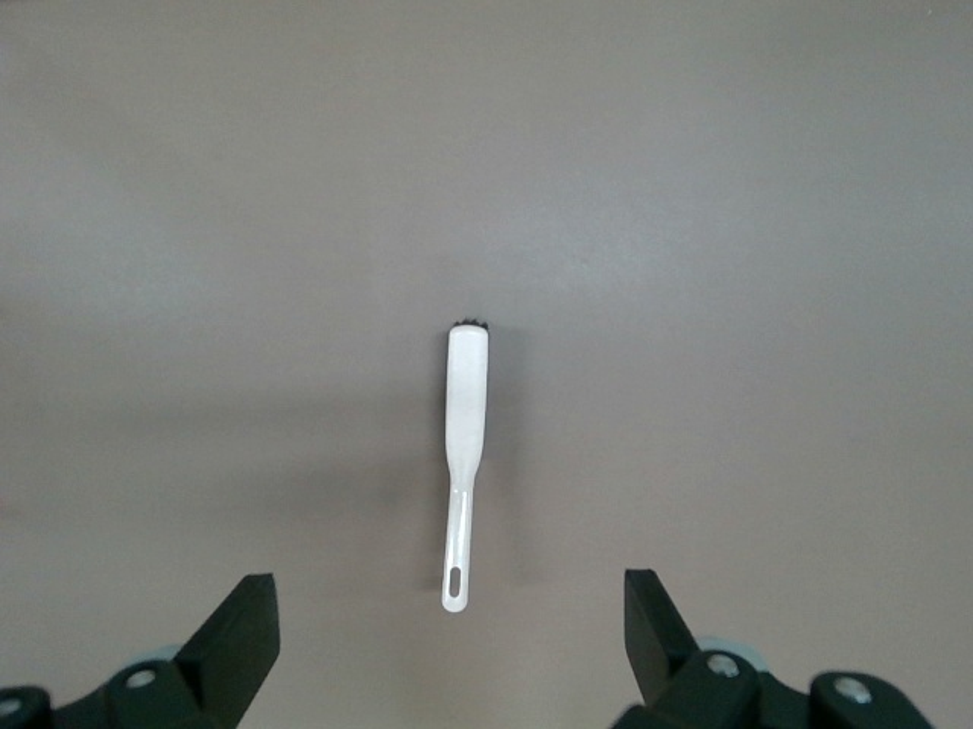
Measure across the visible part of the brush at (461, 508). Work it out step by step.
True span ~ 28.0 cm
Opposite edges: (457, 613), (469, 324)
Span in pixels = sqrt((469 - 457)**2 + (613 - 324)**2) = 289 px
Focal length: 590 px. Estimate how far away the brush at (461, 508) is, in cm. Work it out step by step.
Depth = focal length * true span / span in pixels = 590 * 28.0 / 289 = 57.2 cm
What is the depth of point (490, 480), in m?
0.63
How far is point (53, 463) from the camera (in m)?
0.64
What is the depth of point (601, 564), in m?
0.64
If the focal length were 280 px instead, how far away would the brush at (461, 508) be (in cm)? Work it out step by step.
Depth = focal length * true span / span in pixels = 280 * 28.0 / 289 = 27.1 cm
